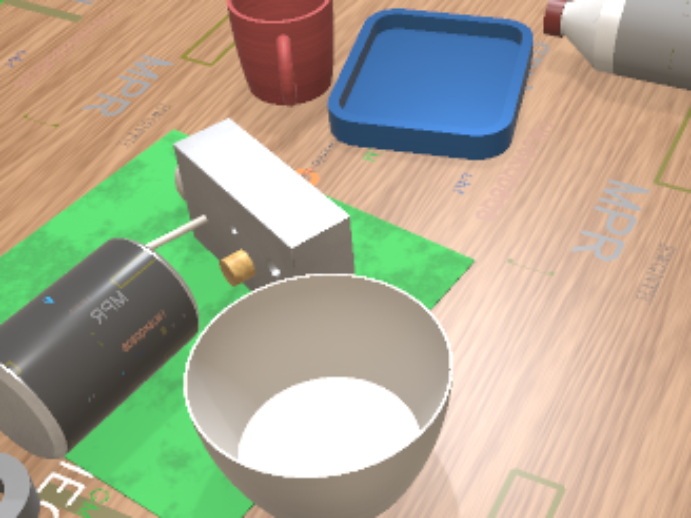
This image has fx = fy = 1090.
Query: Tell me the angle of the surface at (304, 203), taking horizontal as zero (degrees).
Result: Approx. 0 deg.
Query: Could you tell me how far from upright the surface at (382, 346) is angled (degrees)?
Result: Approx. 17 deg.
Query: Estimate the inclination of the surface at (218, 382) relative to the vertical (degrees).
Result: Approx. 14 deg.
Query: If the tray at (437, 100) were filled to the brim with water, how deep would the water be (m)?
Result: Approx. 0.013 m.
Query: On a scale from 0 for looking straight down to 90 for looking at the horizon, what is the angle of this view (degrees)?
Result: Approx. 47 deg.
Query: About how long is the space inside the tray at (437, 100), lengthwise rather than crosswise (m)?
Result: Approx. 0.140 m.
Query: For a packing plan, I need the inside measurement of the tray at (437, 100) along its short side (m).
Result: Approx. 0.119 m.
